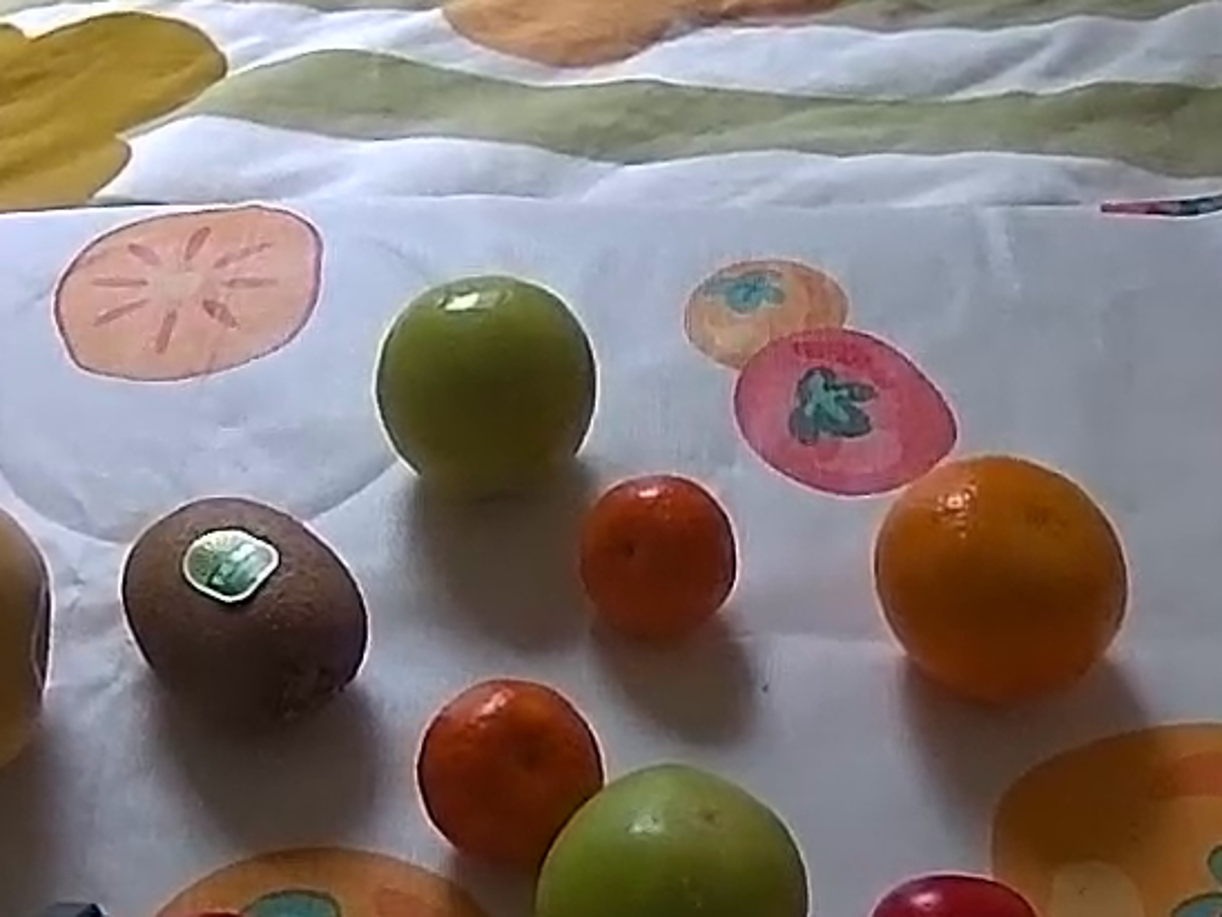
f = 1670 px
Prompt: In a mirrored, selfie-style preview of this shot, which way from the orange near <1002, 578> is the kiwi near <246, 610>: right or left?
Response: Right

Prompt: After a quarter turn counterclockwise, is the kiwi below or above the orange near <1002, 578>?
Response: Below

